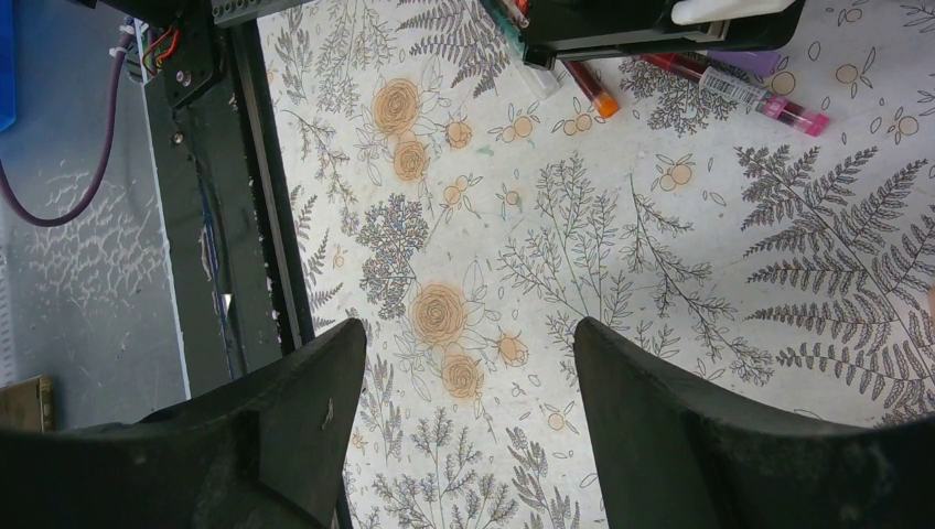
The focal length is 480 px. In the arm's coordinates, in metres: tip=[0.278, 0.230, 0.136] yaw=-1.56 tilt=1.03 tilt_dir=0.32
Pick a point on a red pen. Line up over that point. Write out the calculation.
Red pen: at (809, 121)
Going straight down, the gripper lands at: (580, 317)
Error right in the image ≈ 0.110 m
Error up in the image ≈ 0.089 m
Image right, in the arm's axes = (cos(yaw), sin(yaw)) = (cos(-1.56), sin(-1.56)) = (0.011, -1.000)
Image up, in the arm's axes = (-sin(yaw), cos(yaw)) = (1.000, 0.011)
Move = error right × image right + error up × image up = 0.110 × (0.011, -1.000) + 0.089 × (1.000, 0.011) = (0.090, -0.109) m
Target = tip + move = (0.278, 0.230) + (0.090, -0.109) = (0.368, 0.121) m
Length of the move = √(0.090² + (-0.109)²) = 0.141 m
Lined up before the move (within 0.02 m)? 0.141 ≥ 0.02, so no
